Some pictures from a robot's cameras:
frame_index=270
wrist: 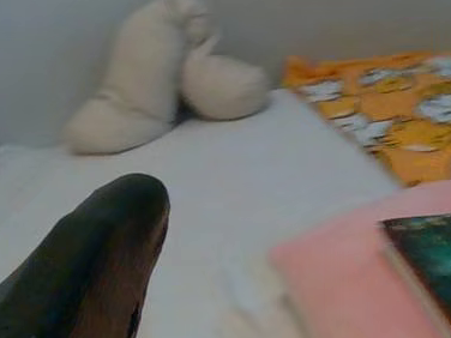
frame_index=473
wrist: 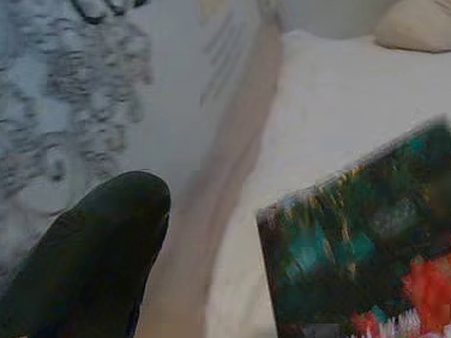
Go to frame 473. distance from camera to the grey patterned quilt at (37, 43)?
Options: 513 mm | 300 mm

300 mm

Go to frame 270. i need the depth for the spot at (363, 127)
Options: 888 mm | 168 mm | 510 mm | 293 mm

888 mm

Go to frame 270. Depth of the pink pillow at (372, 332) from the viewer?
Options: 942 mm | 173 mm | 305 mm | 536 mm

305 mm

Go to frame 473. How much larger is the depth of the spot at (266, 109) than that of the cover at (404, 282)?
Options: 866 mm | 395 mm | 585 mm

585 mm

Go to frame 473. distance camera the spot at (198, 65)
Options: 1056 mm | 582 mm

582 mm

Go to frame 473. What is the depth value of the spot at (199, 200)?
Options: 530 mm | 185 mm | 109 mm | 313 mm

530 mm

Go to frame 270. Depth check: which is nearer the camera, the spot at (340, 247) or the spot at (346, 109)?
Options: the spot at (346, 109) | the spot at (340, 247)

the spot at (340, 247)

